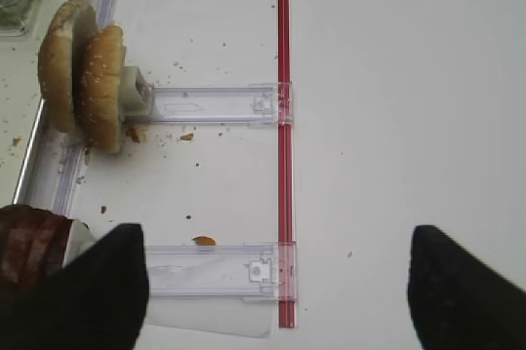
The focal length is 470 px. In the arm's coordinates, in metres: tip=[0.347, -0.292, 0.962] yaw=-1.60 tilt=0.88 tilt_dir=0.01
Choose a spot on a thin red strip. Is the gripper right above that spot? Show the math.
Thin red strip: at (286, 231)
Spot straight below the gripper: (293, 339)
Error right in the picture ≈ -0.004 m
Error up in the picture ≈ 0.070 m
Picture right, in the arm's axes = (cos(yaw), sin(yaw)) = (cos(-1.60), sin(-1.60)) = (-0.029, -1.000)
Picture up, in the arm's axes = (-sin(yaw), cos(yaw)) = (1.000, -0.029)
Move = error right * picture right + error up * picture up = -0.004 * (-0.029, -1.000) + 0.070 * (1.000, -0.029) = (0.070, 0.002) m
Target = tip + move = (0.347, -0.292) + (0.070, 0.002) = (0.417, -0.290) m
Distance to move = sqrt(0.070^2 + 0.002^2) = 0.070 m
Lined up (within 0.02 m)? 0.070 >= 0.02, so no
